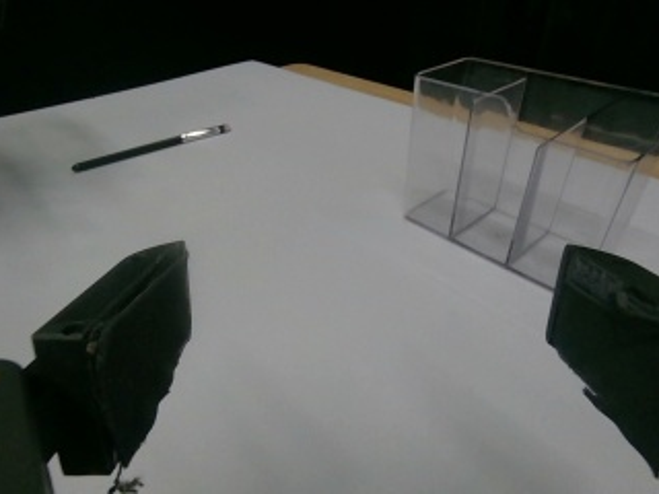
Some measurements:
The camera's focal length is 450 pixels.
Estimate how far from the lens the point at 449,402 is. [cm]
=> 20 cm
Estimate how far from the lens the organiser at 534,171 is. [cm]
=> 24 cm
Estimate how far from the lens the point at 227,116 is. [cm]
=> 50 cm
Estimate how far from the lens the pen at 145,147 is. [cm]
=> 43 cm
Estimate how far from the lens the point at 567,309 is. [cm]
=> 9 cm
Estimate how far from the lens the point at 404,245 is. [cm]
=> 30 cm
